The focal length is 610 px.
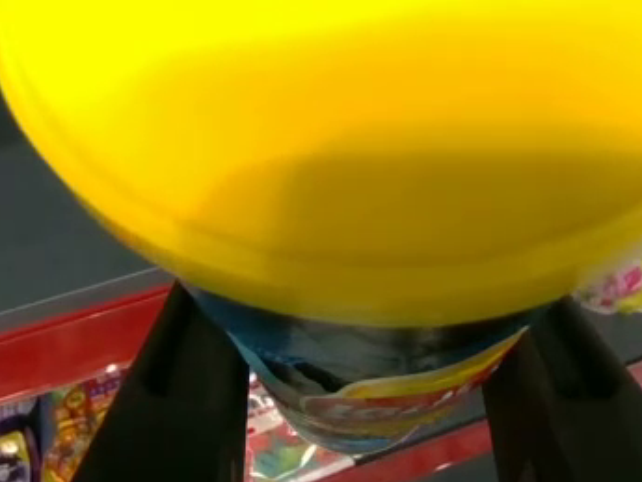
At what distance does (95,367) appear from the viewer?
32.0 cm

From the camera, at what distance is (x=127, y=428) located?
7.5 cm

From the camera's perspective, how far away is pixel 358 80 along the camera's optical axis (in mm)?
51

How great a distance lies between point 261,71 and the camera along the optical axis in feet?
0.169

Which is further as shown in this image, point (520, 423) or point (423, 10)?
point (520, 423)

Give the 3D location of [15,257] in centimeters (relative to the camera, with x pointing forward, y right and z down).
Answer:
(33.1, -16.9, 0.9)

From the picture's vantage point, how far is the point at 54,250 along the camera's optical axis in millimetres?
333

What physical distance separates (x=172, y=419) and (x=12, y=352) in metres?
0.268

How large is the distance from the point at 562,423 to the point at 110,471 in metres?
0.055

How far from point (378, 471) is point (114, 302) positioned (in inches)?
18.17

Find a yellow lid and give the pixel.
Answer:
(387, 79)

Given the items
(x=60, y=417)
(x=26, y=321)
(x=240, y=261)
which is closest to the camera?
(x=240, y=261)

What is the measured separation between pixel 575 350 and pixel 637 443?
0.050 feet

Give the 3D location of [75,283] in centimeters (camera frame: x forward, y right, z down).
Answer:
(31.5, -12.9, 2.3)

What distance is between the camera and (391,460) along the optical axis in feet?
2.212

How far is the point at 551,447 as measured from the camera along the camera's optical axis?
0.247 feet

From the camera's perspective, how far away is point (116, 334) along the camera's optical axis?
0.315 meters

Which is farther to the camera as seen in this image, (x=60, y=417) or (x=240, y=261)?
(x=60, y=417)
